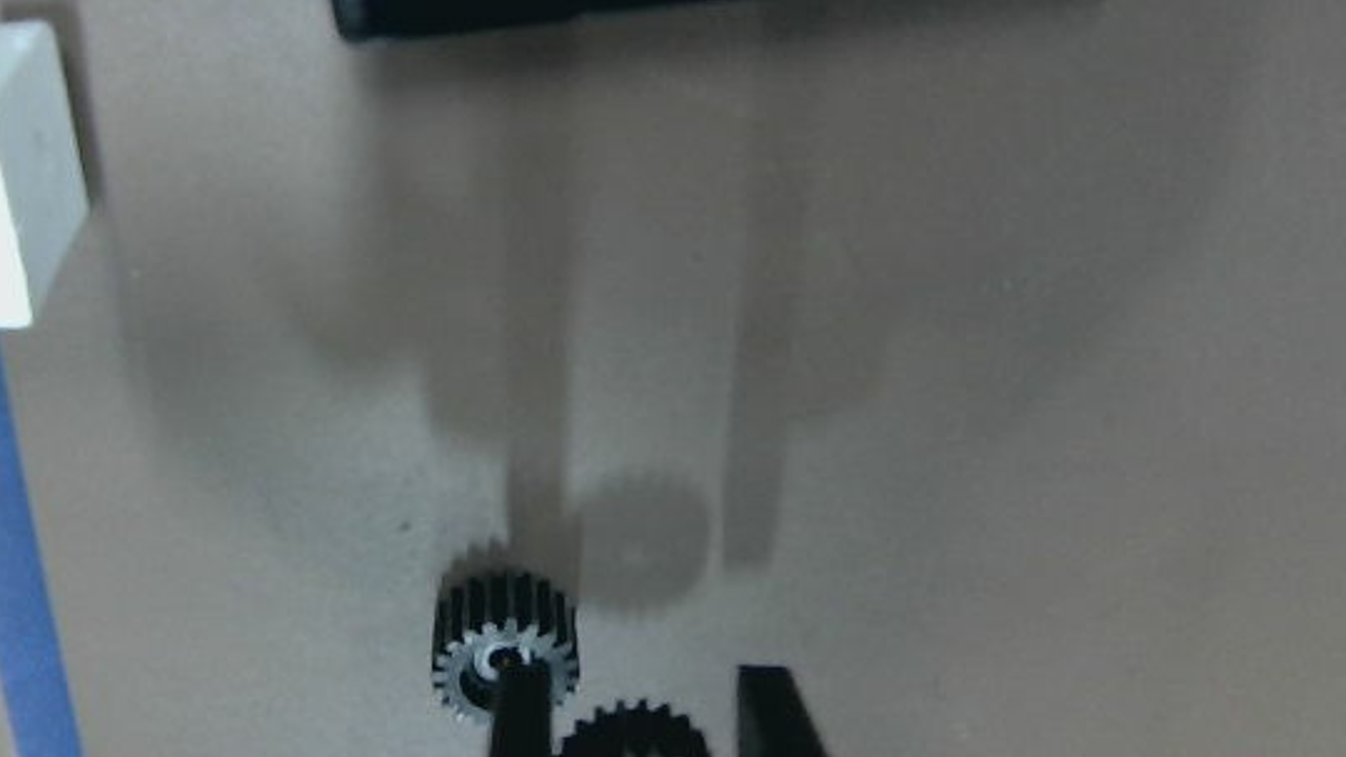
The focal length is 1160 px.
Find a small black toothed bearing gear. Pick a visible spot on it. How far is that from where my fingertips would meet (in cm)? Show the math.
Where the fingertips would meet: at (643, 737), depth: about 16.0 cm
Small black toothed bearing gear: at (500, 618), depth: about 16.7 cm
Forward = object depth - fingertip depth = 16.7 - 16.0 = 0.7 cm
Right of the fingertips: about -2.0 cm
Down from the fingertips: about -1.5 cm
Straight-line distance = sqrt(forward^2 + right^2 + down^2) = sqrt(0.7^2 + (-2.0)^2 + (-1.5)^2) = 2.6 cm
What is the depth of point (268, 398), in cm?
15.6
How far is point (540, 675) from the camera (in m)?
0.154
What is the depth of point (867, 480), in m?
0.168
